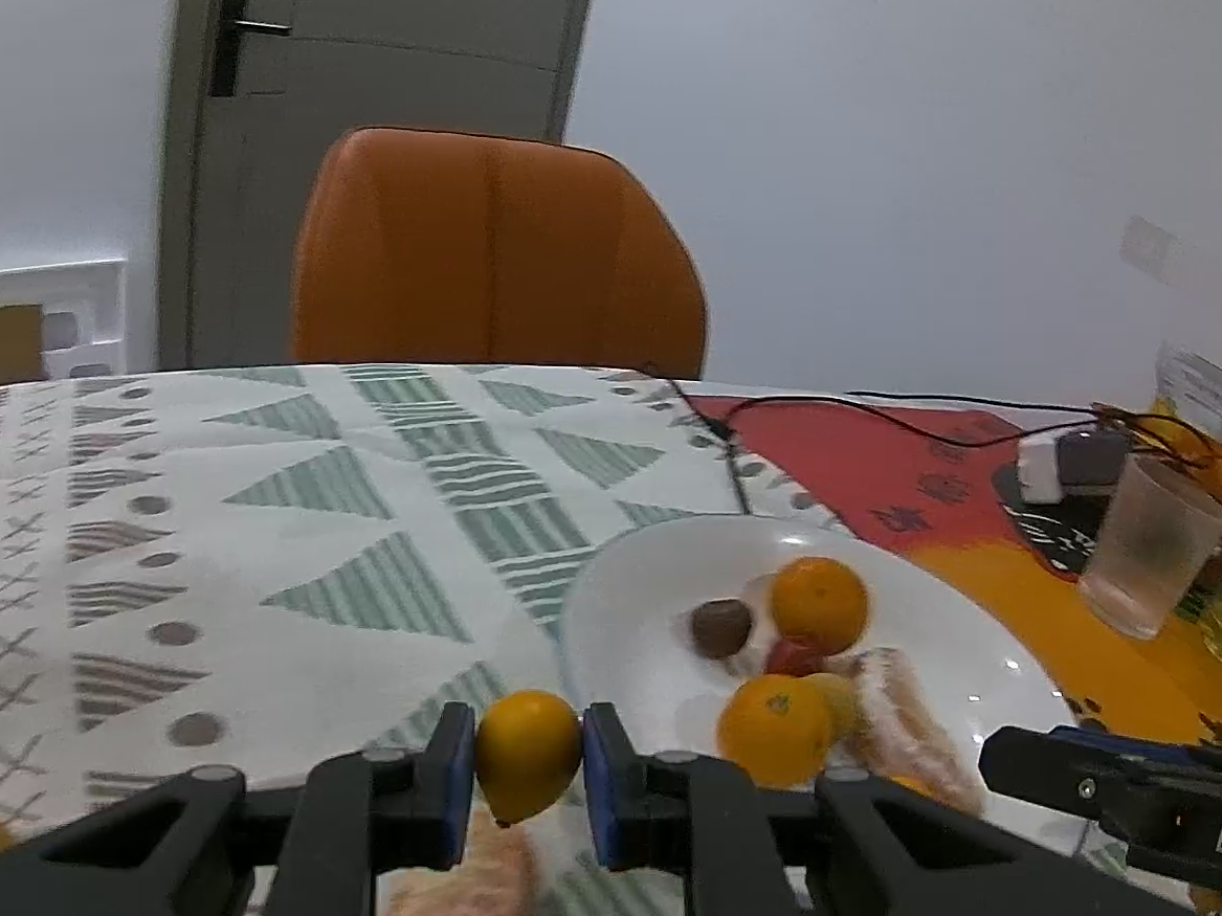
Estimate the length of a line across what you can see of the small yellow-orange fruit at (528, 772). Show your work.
True span: about 2.3 cm
Endpoints: (528, 691), (528, 819)
Span in the image = 819 - 691 = 128 px
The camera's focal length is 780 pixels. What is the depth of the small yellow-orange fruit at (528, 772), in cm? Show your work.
Depth = focal length * true span / span in the image = 780 * 2.3 / 128 = 14.0 cm
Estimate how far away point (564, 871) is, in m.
0.211
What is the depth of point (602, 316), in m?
0.852
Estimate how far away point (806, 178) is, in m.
1.038
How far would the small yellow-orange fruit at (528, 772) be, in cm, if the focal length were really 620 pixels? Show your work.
Depth = focal length * true span / span in the image = 620 * 2.3 / 128 = 11.1 cm
